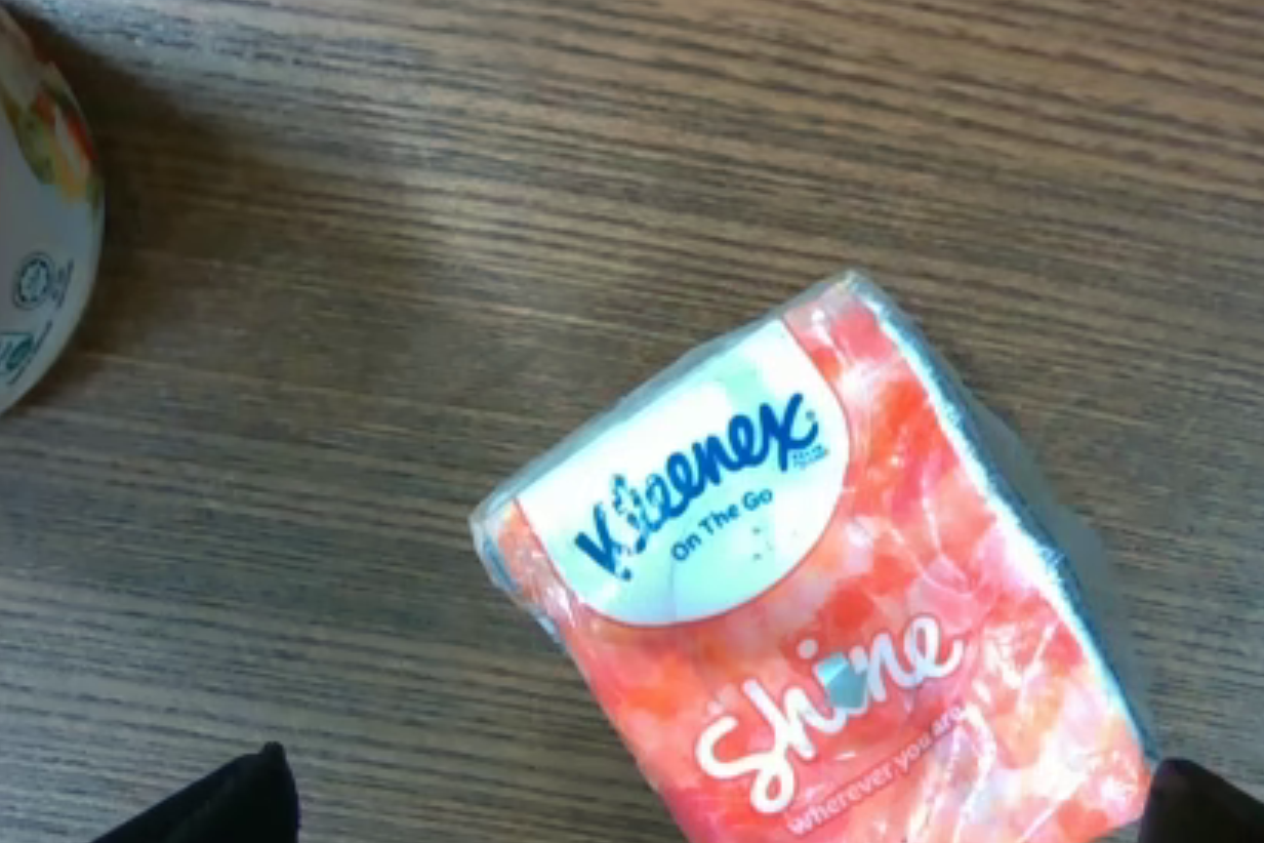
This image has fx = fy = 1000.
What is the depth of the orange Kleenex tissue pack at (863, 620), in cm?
11.6
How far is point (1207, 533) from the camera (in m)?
0.140
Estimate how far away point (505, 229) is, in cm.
13.6
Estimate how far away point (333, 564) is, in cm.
13.9
